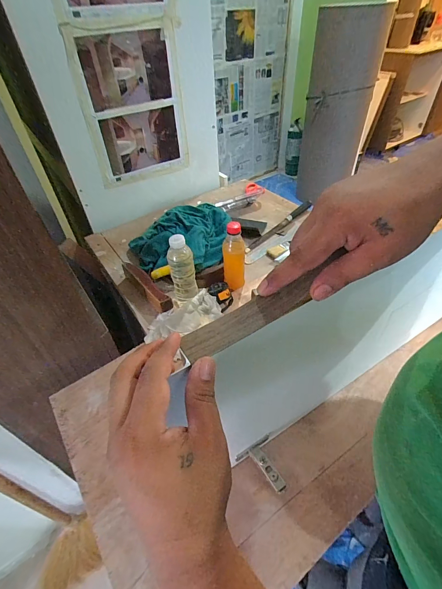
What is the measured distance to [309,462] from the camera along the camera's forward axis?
46.6cm

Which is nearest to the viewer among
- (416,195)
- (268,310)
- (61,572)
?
(416,195)

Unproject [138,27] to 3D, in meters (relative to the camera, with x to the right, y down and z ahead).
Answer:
(-0.221, -0.718, 0.814)

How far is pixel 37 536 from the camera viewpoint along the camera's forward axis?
3.224 feet

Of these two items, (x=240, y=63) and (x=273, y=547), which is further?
(x=240, y=63)

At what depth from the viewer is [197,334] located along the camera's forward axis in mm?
254

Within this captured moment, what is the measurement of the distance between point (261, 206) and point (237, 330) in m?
0.867

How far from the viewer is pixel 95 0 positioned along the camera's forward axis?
73.7cm

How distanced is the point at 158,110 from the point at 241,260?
0.595 meters

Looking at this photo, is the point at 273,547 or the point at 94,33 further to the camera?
the point at 94,33

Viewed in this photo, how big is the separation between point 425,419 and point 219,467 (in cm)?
17.0

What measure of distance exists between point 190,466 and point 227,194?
3.561 feet

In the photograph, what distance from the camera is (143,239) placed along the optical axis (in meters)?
0.874

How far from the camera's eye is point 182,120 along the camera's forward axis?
100.9cm

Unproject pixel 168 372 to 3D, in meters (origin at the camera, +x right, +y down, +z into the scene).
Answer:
(-0.038, 0.056, 0.216)

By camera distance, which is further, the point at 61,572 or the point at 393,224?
the point at 61,572

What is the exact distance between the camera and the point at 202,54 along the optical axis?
0.925 metres

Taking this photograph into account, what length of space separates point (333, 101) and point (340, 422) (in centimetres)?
221.8

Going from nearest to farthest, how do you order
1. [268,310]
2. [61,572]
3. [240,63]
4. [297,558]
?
1. [268,310]
2. [297,558]
3. [61,572]
4. [240,63]

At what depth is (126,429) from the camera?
0.191 m

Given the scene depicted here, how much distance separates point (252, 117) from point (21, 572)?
9.803 feet

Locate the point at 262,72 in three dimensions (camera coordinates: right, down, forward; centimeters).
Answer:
(32.6, -173.1, 235.3)

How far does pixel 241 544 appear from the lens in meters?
0.402
